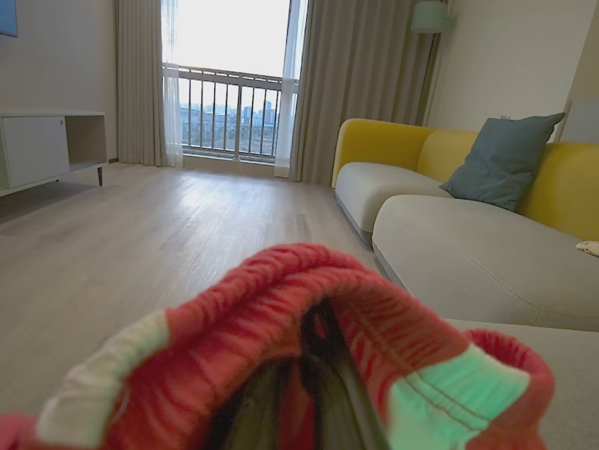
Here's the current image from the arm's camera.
The camera is separated from the surface at x=480, y=78 by 8.6 feet.
The distance between the camera and the surface at x=39, y=182 comes out to 5.8 feet.
Relative to the camera, the teal pillow near x=503, y=161 sits at a depth of 5.1 feet.
Measured from the camera, the surface at x=212, y=39 is 11.1 feet away.
The estimated depth of the surface at x=345, y=217 from the camera is 8.0 feet.
The 3D distance between the teal pillow near x=503, y=161 and the surface at x=480, y=78 comes to 4.5 feet.
